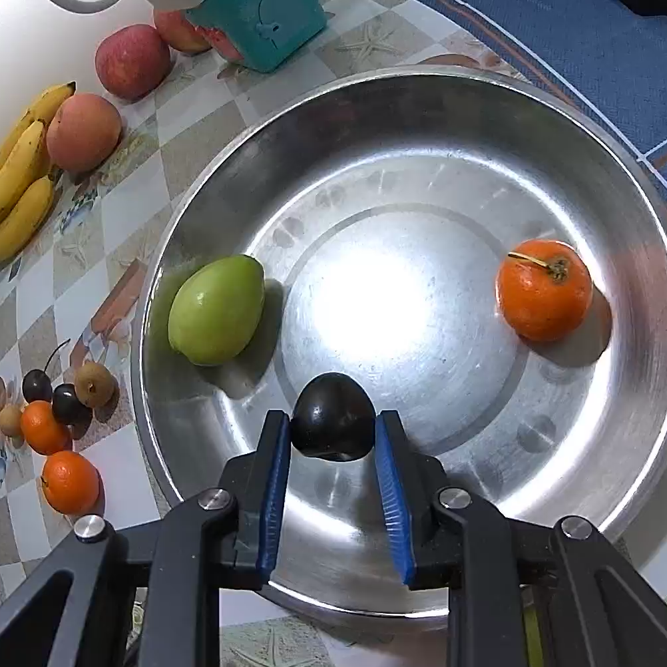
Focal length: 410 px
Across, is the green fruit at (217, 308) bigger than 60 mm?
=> No
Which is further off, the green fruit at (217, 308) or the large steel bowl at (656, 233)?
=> green fruit
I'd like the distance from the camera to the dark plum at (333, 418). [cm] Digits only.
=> 12.0
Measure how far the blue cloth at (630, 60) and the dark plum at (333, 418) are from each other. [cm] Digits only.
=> 26.0
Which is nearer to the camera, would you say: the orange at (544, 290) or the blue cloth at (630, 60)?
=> orange
